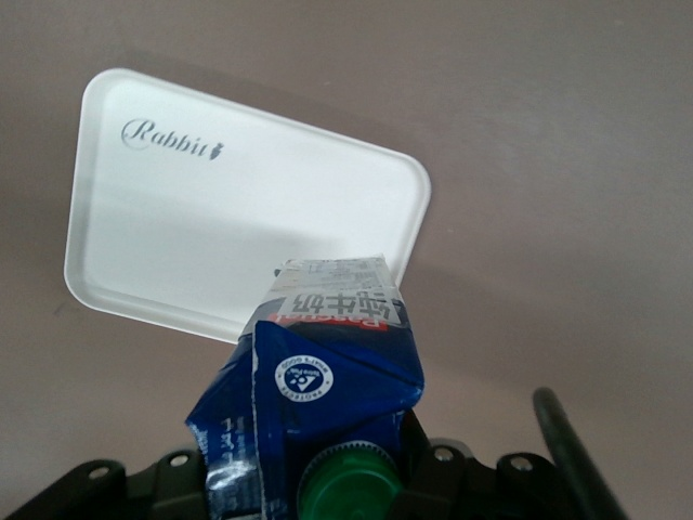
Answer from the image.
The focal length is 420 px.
### Judging by depth only, is the tray at column 234, row 206 nearer to the viewer than point column 610, row 466?
(A) No
(B) Yes
(B) Yes

### The dark blue milk carton at column 324, row 362 is how far from the camera?
(A) 29.1 centimetres
(B) 20.0 centimetres
(C) 9.4 centimetres
(D) 13.7 centimetres
(D) 13.7 centimetres

### Estimate how far from the lens point column 314, row 442 is.
(A) 3.0 centimetres
(B) 4.8 centimetres
(C) 7.6 centimetres
(D) 12.2 centimetres
(D) 12.2 centimetres

### Judging from the image, how far is the dark blue milk carton at column 324, row 362 from the tray at column 234, row 206?
(A) 54.1 centimetres
(B) 106.1 centimetres
(C) 27.6 centimetres
(C) 27.6 centimetres

### Point column 314, row 442 and point column 348, row 309: distance?
(A) 4.4 centimetres
(B) 6.8 centimetres
(B) 6.8 centimetres

### Estimate the distance from the camera to point column 496, row 313.
(A) 42.7 centimetres
(B) 23.4 centimetres
(A) 42.7 centimetres

### From the camera, how far is point column 348, row 309?
(A) 18.2 centimetres
(B) 30.1 centimetres
(A) 18.2 centimetres

### Give me the range from the camera to point column 525, row 304.
(A) 84.4 centimetres
(B) 21.4 centimetres
(C) 42.5 centimetres
(D) 167.6 centimetres
(C) 42.5 centimetres

